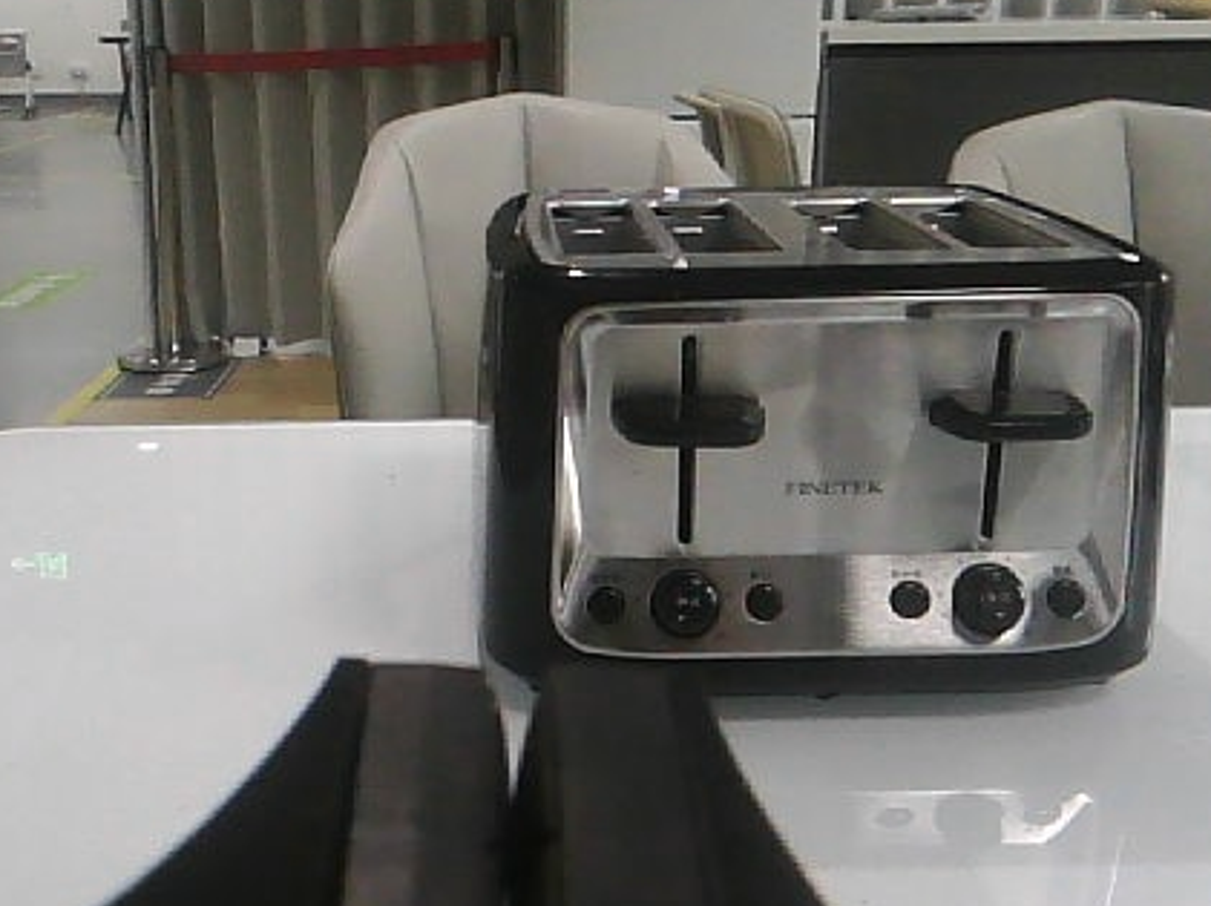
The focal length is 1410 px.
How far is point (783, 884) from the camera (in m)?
0.088
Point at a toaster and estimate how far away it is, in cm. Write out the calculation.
Position in the image: (826, 438)
Edge pixels: (487, 440), (1163, 440)
Size in pixels = 1163 − 487 = 676 px
Actual size ≈ 25.2 cm
Distance = focal length × actual size / size in pixels = 1410 × 25.2 / 676 = 52.6 cm
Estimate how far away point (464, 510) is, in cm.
77.9
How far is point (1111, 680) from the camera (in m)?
0.583
